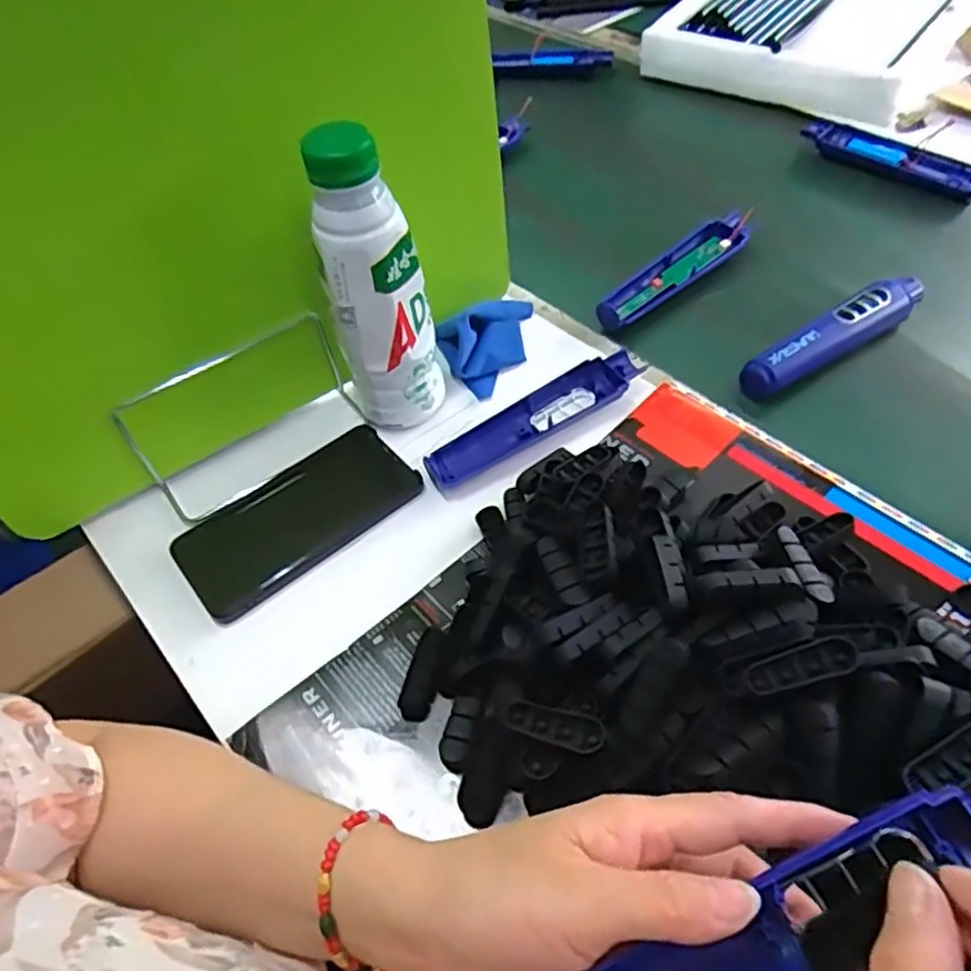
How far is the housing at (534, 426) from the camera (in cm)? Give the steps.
Edge pixels: (429, 475), (634, 362)
Actual size ≈ 16.4 cm
Size in the image = √((634 - 429)² + (475 - 362)²) = 234 px
Focal length ≈ 710 px
Distance = focal length · actual size / size in the image = 710 · 16.4 / 234 = 49.8 cm
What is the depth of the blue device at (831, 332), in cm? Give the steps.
Edge pixels: (740, 387), (922, 284)
Actual size ≈ 15.9 cm
Size in the image = √((922 - 740)² + (387 - 284)²) = 209 px
Distance = focal length · actual size / size in the image = 710 · 15.9 / 209 = 54.0 cm
